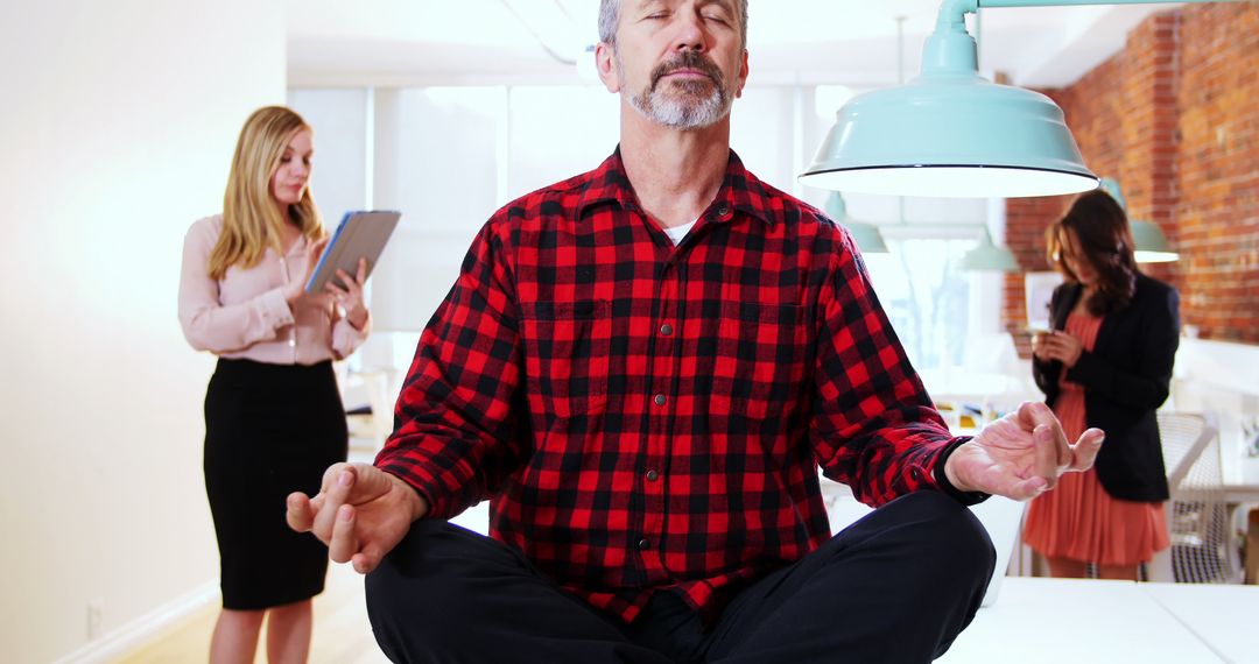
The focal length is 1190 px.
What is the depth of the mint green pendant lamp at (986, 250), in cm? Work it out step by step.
Opposite edges: (982, 233), (1020, 268)
True span ≈ 30.4 cm
Span in the image = √((1020 − 982)² + (268 − 233)²) = 52 px
Depth = focal length × true span ÷ span in the image = 1190 × 30.4 ÷ 52 = 695.7 cm
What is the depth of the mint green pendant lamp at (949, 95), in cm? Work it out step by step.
Opposite edges: (799, 177), (1097, 177)
True span ≈ 35.6 cm
Span in the image = 1097 − 799 = 298 px
Depth = focal length × true span ÷ span in the image = 1190 × 35.6 ÷ 298 = 142.2 cm
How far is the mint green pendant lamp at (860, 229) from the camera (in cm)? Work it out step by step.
Opposite edges: (829, 193), (882, 253)
True span ≈ 32.2 cm
Span in the image = √((882 − 829)² + (253 − 193)²) = 80 px
Depth = focal length × true span ÷ span in the image = 1190 × 32.2 ÷ 80 = 479.0 cm
